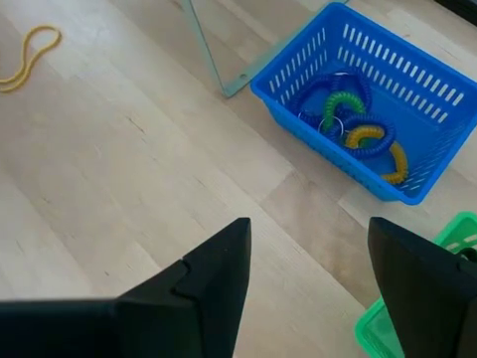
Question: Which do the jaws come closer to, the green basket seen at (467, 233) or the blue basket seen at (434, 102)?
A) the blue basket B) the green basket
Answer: B

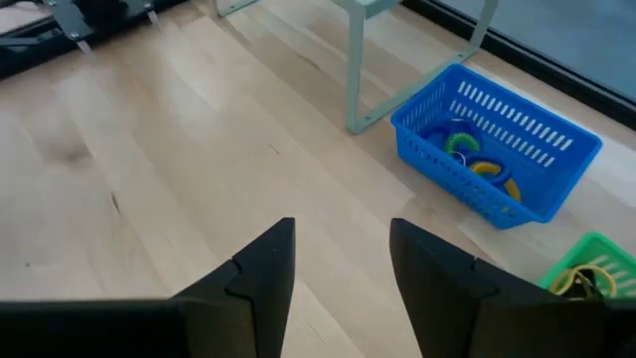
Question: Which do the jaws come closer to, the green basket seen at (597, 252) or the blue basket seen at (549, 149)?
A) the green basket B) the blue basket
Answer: A

